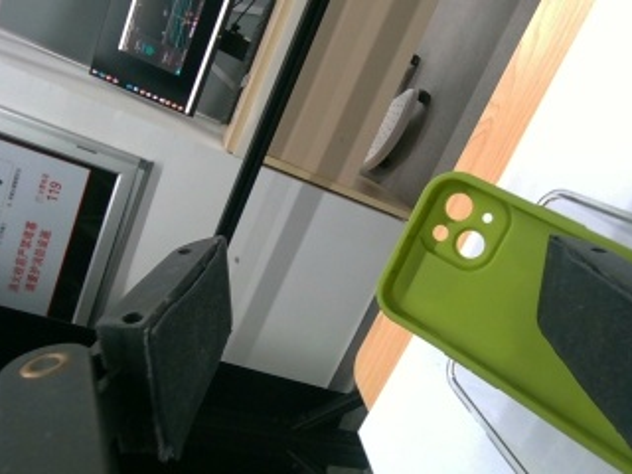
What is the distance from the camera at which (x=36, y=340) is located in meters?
1.079

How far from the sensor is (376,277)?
1.514 meters

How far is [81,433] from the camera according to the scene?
0.050m

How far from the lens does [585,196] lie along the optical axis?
9.49 inches

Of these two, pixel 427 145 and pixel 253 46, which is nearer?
pixel 253 46

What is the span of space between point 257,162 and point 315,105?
1.278 ft

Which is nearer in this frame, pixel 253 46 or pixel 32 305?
pixel 32 305

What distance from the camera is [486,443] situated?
25.6cm

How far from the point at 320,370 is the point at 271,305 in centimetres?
35.6

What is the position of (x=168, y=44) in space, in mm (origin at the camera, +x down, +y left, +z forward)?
(-658, 501, 1488)

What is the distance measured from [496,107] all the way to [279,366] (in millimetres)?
1348

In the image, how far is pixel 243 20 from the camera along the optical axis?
1.816 meters

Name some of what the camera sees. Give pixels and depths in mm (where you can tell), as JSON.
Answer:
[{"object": "green phone case", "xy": [474, 297], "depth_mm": 190}, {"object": "clear tray", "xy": [613, 222]}]

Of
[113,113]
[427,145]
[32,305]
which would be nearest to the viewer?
[113,113]

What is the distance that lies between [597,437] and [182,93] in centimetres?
161.6

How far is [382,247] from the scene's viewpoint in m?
1.476

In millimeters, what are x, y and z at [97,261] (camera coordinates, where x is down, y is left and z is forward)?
(71, 625, 1265)

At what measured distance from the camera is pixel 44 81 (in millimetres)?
1101
